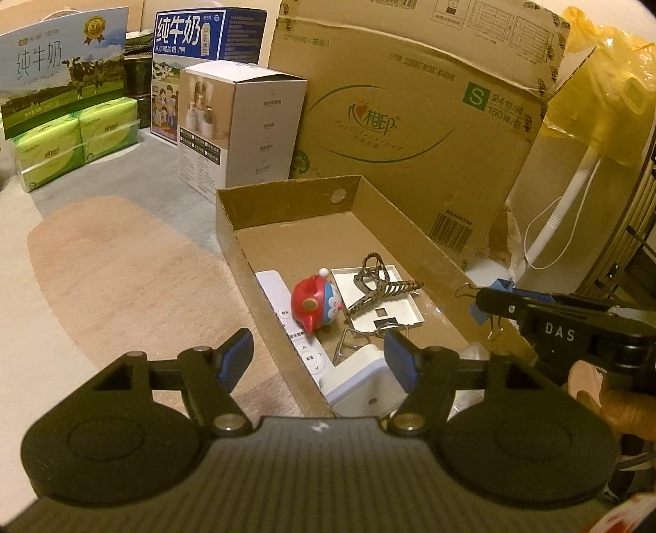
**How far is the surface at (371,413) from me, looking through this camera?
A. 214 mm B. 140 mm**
A

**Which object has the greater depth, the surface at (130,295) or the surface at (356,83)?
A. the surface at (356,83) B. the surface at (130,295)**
A

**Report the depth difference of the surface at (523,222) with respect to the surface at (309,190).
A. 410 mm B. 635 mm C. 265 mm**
A

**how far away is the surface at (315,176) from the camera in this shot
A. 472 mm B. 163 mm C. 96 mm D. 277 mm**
A

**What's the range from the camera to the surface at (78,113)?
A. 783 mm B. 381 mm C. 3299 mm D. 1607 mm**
B

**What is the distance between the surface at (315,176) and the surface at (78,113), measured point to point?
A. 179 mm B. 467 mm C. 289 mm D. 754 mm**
B

